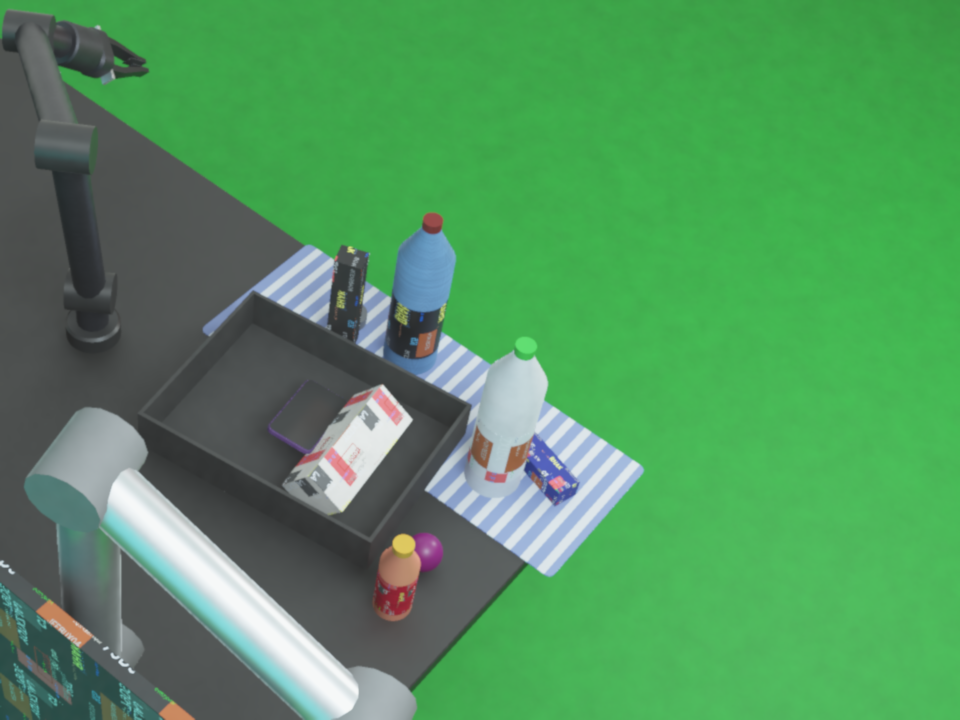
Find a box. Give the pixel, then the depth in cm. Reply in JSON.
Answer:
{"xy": [348, 451], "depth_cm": 224.2}

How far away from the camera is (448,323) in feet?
11.55

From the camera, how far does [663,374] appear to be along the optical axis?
3.52 meters

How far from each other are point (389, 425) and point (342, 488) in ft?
0.45

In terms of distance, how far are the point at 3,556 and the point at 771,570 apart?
1.67m

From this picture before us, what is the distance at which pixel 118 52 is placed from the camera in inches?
102.22

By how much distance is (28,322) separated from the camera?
2.43 metres

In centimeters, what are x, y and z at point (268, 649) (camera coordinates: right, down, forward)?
(-22.0, 30.2, 160.3)

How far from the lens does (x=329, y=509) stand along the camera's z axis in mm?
2221

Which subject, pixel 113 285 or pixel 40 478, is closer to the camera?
pixel 40 478

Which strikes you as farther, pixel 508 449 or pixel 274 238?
pixel 274 238

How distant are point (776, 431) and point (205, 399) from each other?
1542 mm

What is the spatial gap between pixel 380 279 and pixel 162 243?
1.05 m

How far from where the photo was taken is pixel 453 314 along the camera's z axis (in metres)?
3.54

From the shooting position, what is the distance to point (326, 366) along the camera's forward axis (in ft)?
8.04

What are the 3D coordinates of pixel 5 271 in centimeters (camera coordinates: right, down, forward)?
(-76.7, -14.3, 248.5)

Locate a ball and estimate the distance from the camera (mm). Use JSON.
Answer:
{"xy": [428, 551], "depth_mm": 2201}

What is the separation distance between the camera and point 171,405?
233.8 centimetres

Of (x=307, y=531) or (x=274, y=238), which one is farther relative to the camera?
(x=274, y=238)
